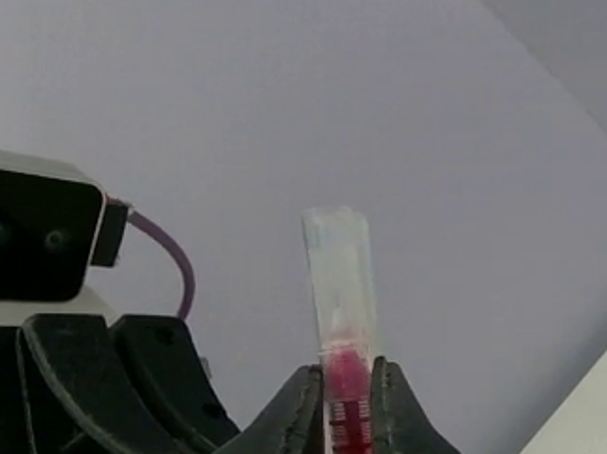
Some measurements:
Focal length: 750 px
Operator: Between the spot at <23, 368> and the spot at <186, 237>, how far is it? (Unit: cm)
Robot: I get 53.3 cm.
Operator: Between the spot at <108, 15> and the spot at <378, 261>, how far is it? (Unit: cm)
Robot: I get 34.7 cm.
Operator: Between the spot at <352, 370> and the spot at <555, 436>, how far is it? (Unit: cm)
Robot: I get 61.1 cm.
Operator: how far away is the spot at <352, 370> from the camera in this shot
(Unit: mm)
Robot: Approximately 143 mm.
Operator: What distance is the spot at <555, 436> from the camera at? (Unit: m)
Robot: 0.681 m from the camera.
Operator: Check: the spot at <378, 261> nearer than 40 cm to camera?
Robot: No.
